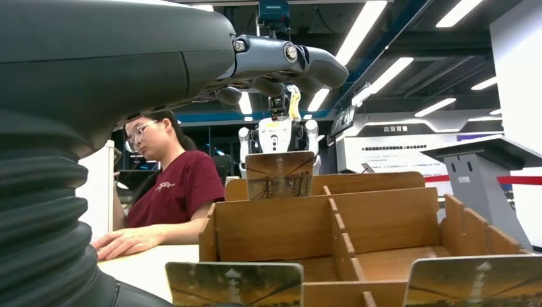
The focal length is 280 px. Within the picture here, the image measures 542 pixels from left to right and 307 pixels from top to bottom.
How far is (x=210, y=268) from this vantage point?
0.10 meters

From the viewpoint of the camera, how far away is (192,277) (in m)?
0.10

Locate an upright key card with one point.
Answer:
[280,174]

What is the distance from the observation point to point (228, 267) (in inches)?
3.79
